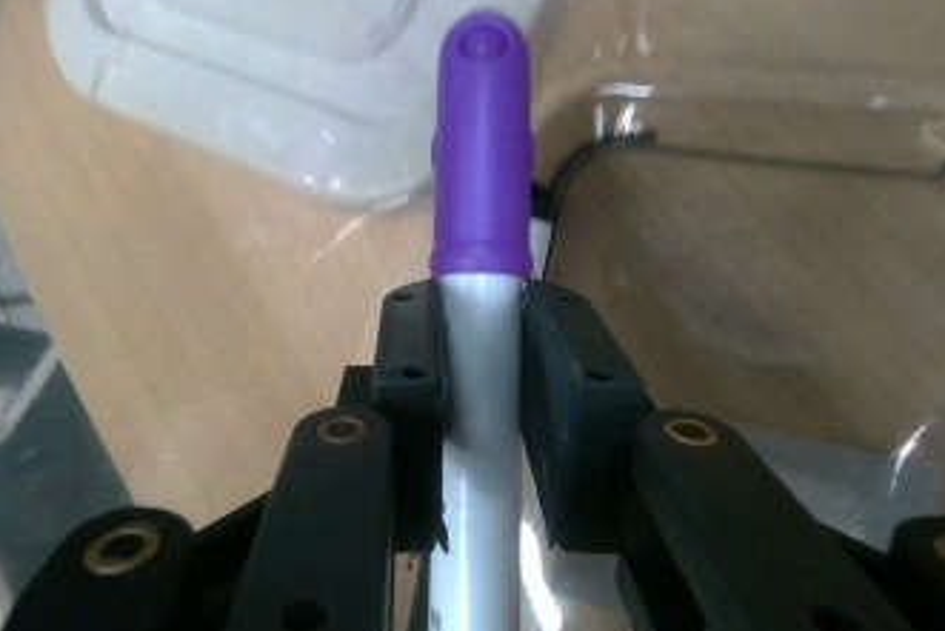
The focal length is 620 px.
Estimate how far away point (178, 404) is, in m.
0.199
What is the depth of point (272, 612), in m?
0.048
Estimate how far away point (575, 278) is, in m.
0.155
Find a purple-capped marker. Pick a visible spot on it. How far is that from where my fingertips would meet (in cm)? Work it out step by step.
Where the fingertips would meet: at (467, 343), depth ≈ 11.2 cm
Purple-capped marker: at (483, 135), depth ≈ 10.7 cm
Ahead = object depth − fingertip depth = 10.7 − 11.2 = -0.5 cm
Right of the fingertips ≈ 0.2 cm
Down from the fingertips ≈ -3.6 cm
Total distance = √(ahead² + right² + down²) = √((-0.5)² + 0.2² + (-3.6)²) = 3.6 cm
